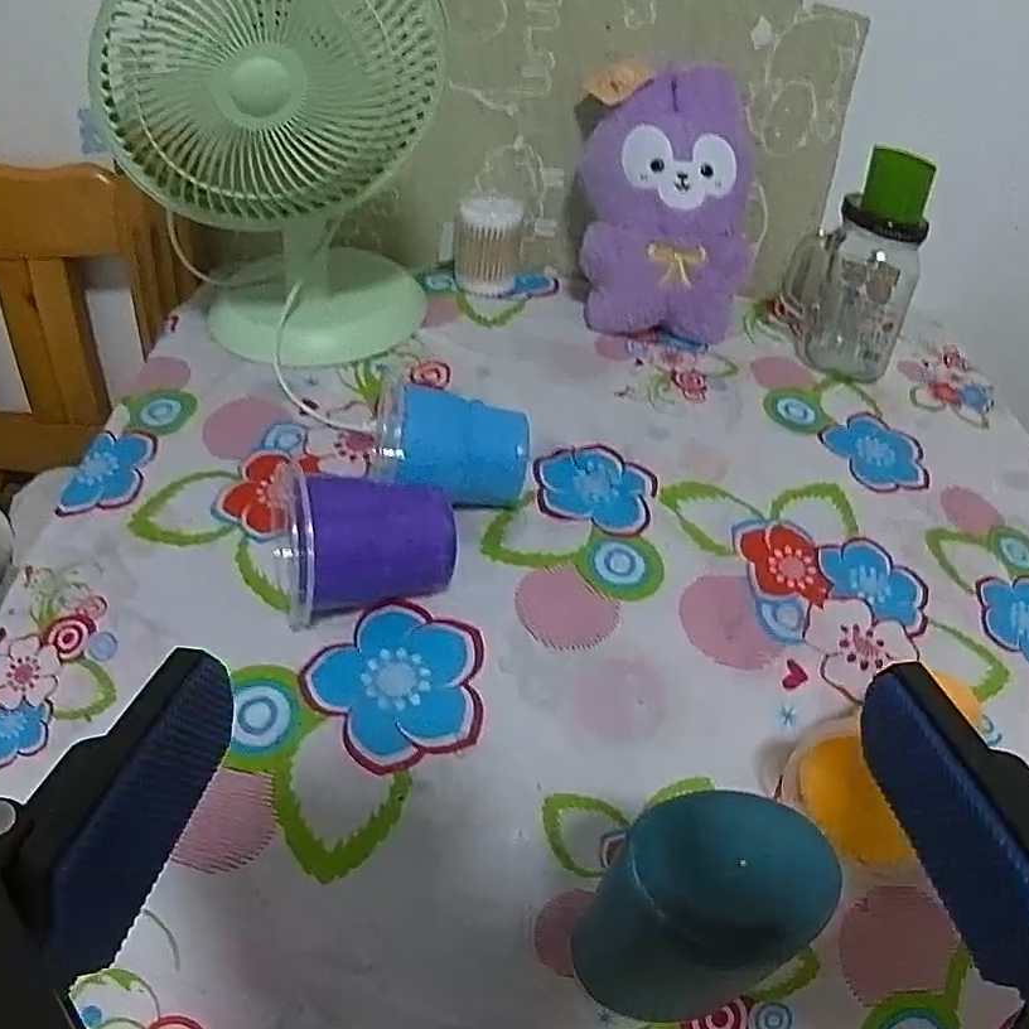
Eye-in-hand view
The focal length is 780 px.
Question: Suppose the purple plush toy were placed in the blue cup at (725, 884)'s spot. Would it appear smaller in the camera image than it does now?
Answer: No

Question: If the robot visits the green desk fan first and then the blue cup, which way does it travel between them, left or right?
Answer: Right

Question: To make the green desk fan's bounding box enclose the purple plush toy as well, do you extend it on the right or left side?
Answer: Right

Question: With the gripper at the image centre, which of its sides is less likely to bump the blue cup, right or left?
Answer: Left

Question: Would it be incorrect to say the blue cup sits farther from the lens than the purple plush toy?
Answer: Yes

